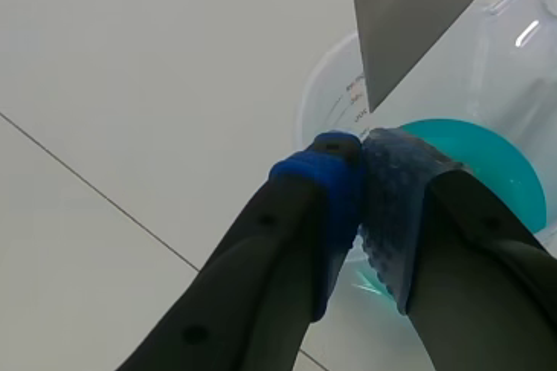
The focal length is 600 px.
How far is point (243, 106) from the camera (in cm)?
32.1
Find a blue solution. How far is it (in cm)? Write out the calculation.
Location: (470, 144)
Opposite edges: (435, 119), (545, 206)
Size in the image = √((545 − 435)² + (206 − 119)²) = 140 px
Physical size ≈ 5.7 cm
Depth = focal length × physical size / size in the image = 600 × 5.7 / 140 = 24.4 cm
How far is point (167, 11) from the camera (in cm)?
36.8
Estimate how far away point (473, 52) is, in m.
0.232
